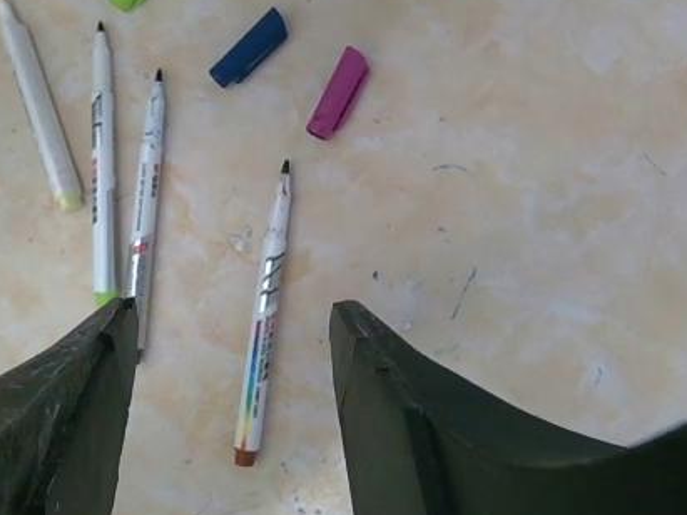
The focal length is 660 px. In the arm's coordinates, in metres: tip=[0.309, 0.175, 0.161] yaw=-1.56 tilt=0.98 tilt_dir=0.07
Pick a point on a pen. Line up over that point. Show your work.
Pen: at (264, 316)
Where the gripper would land: (266, 304)
Error right in the image ≈ 0.000 m
Error up in the image ≈ -0.006 m
Image right, in the arm's axes = (cos(yaw), sin(yaw)) = (cos(-1.56), sin(-1.56)) = (0.011, -1.000)
Image up, in the arm's axes = (-sin(yaw), cos(yaw)) = (1.000, 0.011)
Move = error right × image right + error up × image up = 0.000 × (0.011, -1.000) + (-0.006) × (1.000, 0.011) = (-0.006, 0.000) m
Goal = tip + move = (0.309, 0.175) + (-0.006, 0.000) = (0.303, 0.175) m
Distance to move = √((-0.006)² + 0.000²) = 0.006 m
Lined up already (within 0.02 m)? 0.006 < 0.02, so yes
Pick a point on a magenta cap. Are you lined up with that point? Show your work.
Magenta cap: at (350, 74)
Where the gripper would land: (266, 304)
Error right in the image ≈ 0.037 m
Error up in the image ≈ 0.101 m
Image right, in the arm's axes = (cos(yaw), sin(yaw)) = (cos(-1.56), sin(-1.56)) = (0.011, -1.000)
Image up, in the arm's axes = (-sin(yaw), cos(yaw)) = (1.000, 0.011)
Move = error right × image right + error up × image up = 0.037 × (0.011, -1.000) + 0.101 × (1.000, 0.011) = (0.101, -0.036) m
Goal = tip + move = (0.309, 0.175) + (0.101, -0.036) = (0.410, 0.139) m
Distance to move = √(0.101² + (-0.036)²) = 0.107 m
Lined up (within 0.02 m)? 0.107 ≥ 0.02, so no
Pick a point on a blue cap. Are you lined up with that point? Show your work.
Blue cap: at (269, 34)
Where the gripper would land: (266, 304)
Error right in the image ≈ 0.001 m
Error up in the image ≈ 0.120 m
Image right, in the arm's axes = (cos(yaw), sin(yaw)) = (cos(-1.56), sin(-1.56)) = (0.011, -1.000)
Image up, in the arm's axes = (-sin(yaw), cos(yaw)) = (1.000, 0.011)
Move = error right × image right + error up × image up = 0.001 × (0.011, -1.000) + 0.120 × (1.000, 0.011) = (0.120, 0.000) m
Goal = tip + move = (0.309, 0.175) + (0.120, 0.000) = (0.429, 0.175) m
Distance to move = √(0.120² + 0.000²) = 0.120 m
Lined up (within 0.02 m)? 0.120 ≥ 0.02, so no
